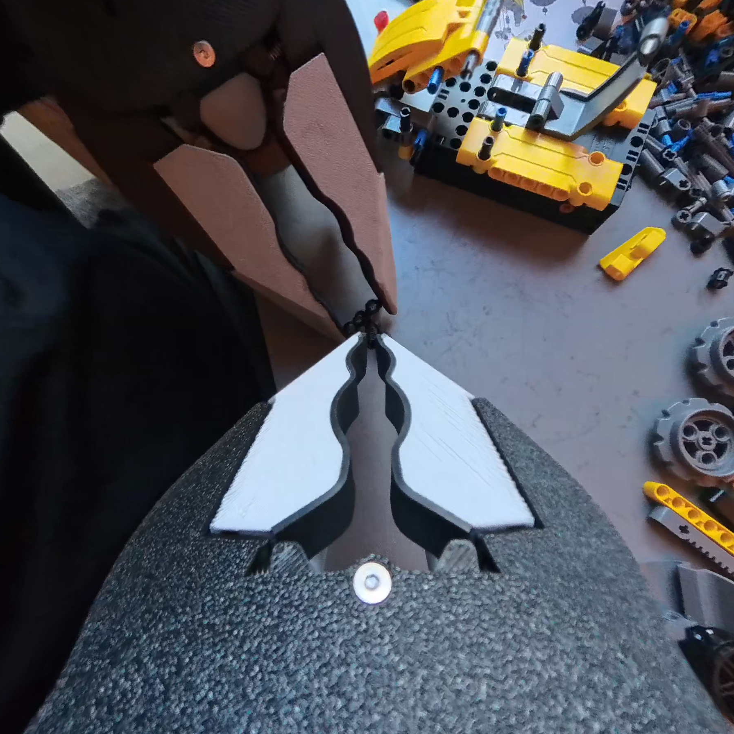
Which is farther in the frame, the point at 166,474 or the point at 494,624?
the point at 166,474

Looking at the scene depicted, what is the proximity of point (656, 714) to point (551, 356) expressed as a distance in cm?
15.3

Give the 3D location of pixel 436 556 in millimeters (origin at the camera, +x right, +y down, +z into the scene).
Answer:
(16, 44, 75)

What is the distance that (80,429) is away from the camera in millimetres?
150

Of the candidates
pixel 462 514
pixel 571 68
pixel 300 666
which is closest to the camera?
pixel 300 666

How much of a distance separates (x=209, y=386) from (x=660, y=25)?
10.44 inches

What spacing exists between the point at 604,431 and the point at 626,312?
0.064 meters

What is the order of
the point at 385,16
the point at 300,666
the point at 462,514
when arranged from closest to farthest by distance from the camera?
the point at 300,666 < the point at 462,514 < the point at 385,16

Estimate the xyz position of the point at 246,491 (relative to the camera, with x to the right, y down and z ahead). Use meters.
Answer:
(-0.025, 0.027, 0.070)

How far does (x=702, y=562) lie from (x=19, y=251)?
1.151 ft

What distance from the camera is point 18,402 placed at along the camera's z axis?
0.134 meters

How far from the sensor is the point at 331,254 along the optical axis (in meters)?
0.189

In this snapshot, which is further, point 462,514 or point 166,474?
point 166,474

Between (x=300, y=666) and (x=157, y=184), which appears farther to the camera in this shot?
(x=157, y=184)

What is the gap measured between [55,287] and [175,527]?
0.162m

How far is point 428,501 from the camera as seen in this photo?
0.221 ft

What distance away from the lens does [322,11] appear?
10.6 cm

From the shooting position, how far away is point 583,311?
0.563ft

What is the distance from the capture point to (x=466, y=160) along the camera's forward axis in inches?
6.29

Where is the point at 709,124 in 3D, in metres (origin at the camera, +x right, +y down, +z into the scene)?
(0.183, -0.128, 0.172)

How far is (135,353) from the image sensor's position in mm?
182

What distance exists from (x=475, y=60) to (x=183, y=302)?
0.211m

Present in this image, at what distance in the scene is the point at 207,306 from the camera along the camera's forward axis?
0.253 m
